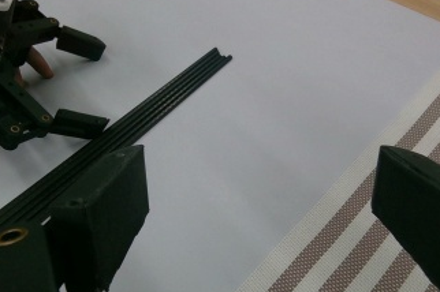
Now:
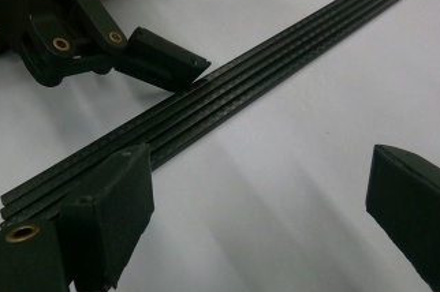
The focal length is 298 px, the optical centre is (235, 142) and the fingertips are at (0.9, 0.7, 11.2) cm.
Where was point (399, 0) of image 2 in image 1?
[229, 61]
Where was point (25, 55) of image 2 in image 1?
out of view
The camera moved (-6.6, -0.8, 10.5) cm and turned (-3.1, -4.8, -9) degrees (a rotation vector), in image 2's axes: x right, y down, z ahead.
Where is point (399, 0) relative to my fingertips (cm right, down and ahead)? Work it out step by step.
Same point in image 1: (229, 61)
Lens distortion: small
Without the rotation = (229, 61) rotated by (3.1, 4.8, 9) degrees = (268, 45)
Disparity in x = 268 − 399 = -131 px
Pixels from centre = 268 − 235 = 33 px
Depth = (focal length × move right − pixels from centre × move ahead) ÷ disparity = (298 × (-6.6) − 33 × 10.5) ÷ (-131) = (-1966.8 − 346.5) ÷ (-131) = -2313.3 ÷ (-131) = 17.7 cm
Right of the camera ≈ 9.8 cm
Down from the camera ≈ -8.6 cm
Offset = (right, down, depth) − fingertips = (9.8, -8.6, 17.7) − (0.9, 0.7, 11.2) = (8.9, -9.3, 6.5) cm
Would the fingertips close on that exact spot? no
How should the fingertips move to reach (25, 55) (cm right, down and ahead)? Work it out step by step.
Same point in image 1: out of view, so can't triangulate
Depth ≈ 10.7 cm
Right of the camera = (x − centre x) × depth ÷ focal length = (25 − 235) × 10.7 ÷ 298 = -7.5 cm
Down from the camera = (y − centre y) × depth ÷ focal length = (55 − 142) × 10.7 ÷ 298 = -3.1 cm
Offset = (right, down, depth) − fingertips = (-7.5, -3.1, 10.7) − (0.9, 0.7, 11.2) = (-8.4, -3.8, -0.5) cm
Would the fingertips close on that exact spot? no
